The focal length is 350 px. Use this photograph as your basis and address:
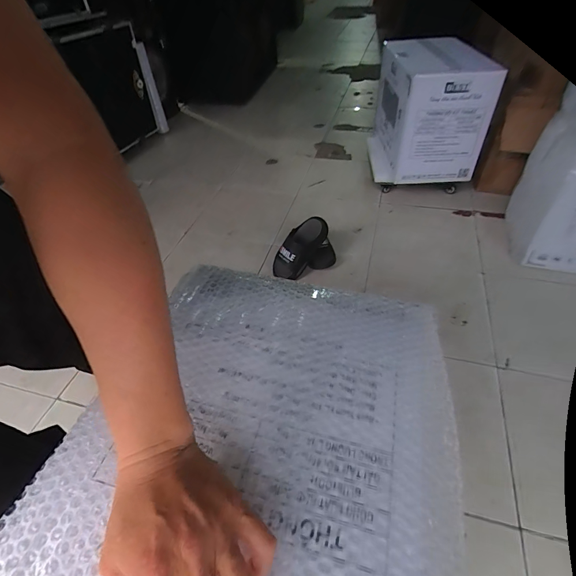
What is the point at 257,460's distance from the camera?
0.310m

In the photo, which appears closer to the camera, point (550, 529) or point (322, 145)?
point (550, 529)

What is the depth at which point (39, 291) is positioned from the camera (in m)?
0.437

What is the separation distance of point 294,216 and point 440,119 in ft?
2.458

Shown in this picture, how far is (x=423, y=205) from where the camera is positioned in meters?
1.578

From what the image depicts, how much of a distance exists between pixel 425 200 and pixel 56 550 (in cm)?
168.4

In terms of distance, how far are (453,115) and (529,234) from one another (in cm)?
50.8

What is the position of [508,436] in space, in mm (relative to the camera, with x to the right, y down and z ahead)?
(541, 365, 860)

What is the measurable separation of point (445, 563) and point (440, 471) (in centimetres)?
6.7

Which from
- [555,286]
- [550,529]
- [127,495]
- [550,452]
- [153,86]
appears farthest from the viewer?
[153,86]

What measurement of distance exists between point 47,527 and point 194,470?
0.435ft

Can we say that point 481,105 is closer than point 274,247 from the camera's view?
Yes

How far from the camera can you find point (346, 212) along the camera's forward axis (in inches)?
64.16

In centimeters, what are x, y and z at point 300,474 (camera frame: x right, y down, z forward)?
(1.1, 16.2, 30.3)

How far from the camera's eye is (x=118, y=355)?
0.249 metres

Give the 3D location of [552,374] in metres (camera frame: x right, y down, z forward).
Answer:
(0.728, 0.239, 0.964)

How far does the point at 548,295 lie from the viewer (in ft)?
3.816

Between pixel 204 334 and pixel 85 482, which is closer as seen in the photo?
pixel 85 482

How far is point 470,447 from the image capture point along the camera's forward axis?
834mm

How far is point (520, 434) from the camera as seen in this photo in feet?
2.797

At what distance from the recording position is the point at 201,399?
1.146 feet

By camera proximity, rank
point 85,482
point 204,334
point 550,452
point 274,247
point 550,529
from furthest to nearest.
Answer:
point 274,247, point 550,452, point 550,529, point 204,334, point 85,482

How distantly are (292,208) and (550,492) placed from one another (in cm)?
141.5
